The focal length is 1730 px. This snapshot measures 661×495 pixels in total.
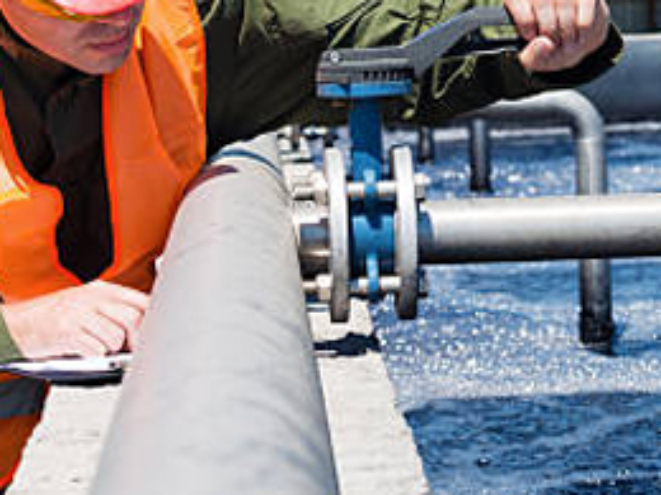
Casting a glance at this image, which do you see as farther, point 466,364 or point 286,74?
point 466,364

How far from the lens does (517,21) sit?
223cm

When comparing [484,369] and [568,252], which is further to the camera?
[484,369]

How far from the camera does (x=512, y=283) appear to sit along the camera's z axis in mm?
8235

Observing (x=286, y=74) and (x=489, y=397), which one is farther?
(x=489, y=397)

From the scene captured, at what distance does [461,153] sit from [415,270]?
11.6m

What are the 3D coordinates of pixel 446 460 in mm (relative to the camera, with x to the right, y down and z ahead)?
(343, 630, 5148)

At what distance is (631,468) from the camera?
490cm

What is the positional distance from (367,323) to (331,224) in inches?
21.8

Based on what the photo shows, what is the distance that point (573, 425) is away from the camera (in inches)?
216

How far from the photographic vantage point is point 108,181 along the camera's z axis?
217 centimetres

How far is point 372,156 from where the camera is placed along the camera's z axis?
232 cm

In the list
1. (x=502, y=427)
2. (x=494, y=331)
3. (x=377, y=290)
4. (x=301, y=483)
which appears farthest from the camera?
(x=494, y=331)

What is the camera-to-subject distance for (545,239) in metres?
2.40

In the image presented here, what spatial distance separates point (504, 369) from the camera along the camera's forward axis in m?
6.32

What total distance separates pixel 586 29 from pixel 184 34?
52 cm

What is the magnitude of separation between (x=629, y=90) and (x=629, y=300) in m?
7.52

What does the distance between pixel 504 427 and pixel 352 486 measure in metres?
3.72

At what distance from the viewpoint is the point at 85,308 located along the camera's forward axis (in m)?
1.84

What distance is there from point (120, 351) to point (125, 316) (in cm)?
4

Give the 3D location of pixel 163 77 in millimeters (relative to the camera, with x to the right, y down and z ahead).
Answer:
(-212, -218, 2218)

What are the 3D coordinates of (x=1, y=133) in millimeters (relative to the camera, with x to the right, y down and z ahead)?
(-383, -134, 2039)

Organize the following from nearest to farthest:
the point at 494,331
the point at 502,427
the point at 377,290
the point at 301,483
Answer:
the point at 301,483 → the point at 377,290 → the point at 502,427 → the point at 494,331
